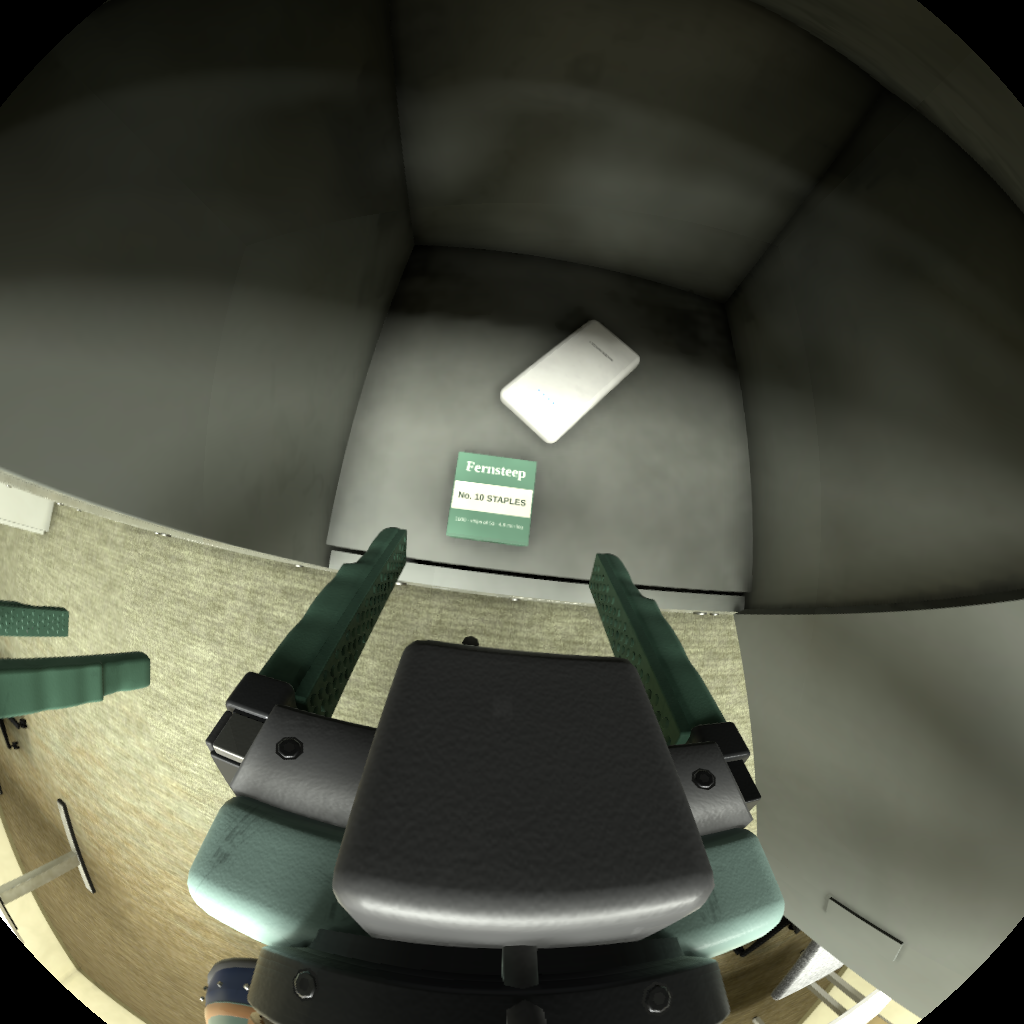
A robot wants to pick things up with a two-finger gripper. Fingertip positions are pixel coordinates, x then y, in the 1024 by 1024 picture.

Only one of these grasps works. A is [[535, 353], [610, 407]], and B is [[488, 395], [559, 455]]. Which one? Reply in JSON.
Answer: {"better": "A", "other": "slips"}

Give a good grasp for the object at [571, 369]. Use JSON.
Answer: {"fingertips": [[539, 351], [607, 410]]}

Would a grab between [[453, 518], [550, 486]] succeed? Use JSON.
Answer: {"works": false, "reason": "finger_hits_object"}

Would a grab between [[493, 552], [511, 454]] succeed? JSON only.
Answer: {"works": true}

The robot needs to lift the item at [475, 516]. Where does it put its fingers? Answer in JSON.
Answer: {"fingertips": [[439, 494], [544, 507]]}

